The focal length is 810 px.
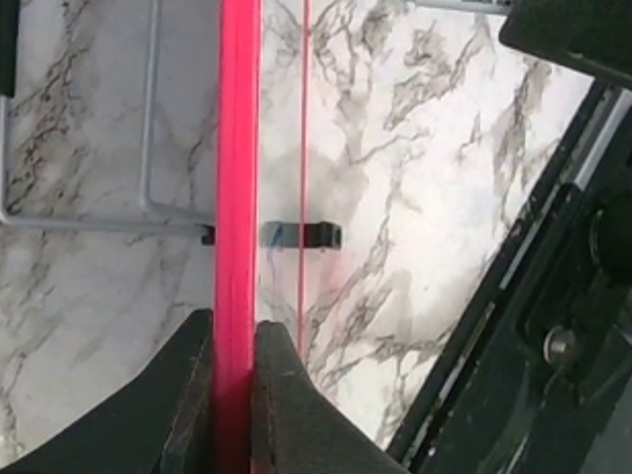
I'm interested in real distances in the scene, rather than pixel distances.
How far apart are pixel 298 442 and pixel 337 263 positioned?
36.2cm

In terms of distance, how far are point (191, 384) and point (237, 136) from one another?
0.036 meters

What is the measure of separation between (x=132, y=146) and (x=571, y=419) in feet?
1.153

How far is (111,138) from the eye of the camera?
379 millimetres

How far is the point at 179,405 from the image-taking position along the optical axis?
0.101 m

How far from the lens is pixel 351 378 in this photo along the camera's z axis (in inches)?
17.96

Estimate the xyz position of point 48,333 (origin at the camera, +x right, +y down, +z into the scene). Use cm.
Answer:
(-12.4, 4.5, 36.3)

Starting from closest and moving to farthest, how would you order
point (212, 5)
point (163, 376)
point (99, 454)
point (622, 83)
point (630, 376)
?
1. point (99, 454)
2. point (163, 376)
3. point (622, 83)
4. point (212, 5)
5. point (630, 376)

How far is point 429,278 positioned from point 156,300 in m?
0.174

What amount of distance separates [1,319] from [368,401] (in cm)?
21.2

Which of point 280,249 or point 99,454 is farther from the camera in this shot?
point 280,249

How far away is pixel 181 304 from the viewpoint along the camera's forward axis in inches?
15.71

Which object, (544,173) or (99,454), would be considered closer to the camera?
(99,454)

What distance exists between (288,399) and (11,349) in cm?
28.7

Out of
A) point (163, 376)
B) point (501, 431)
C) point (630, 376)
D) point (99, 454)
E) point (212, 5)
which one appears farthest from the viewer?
point (630, 376)

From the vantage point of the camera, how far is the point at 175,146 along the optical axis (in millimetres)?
395

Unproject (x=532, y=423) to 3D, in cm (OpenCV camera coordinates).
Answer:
(14.0, 12.2, 53.2)

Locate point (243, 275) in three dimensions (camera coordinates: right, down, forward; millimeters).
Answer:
(-11, 6, 118)

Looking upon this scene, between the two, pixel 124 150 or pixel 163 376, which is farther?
pixel 124 150

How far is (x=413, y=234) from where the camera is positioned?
0.480 meters

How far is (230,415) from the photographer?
0.383ft

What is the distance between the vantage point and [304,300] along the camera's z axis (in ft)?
1.440

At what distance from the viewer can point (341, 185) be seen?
451mm
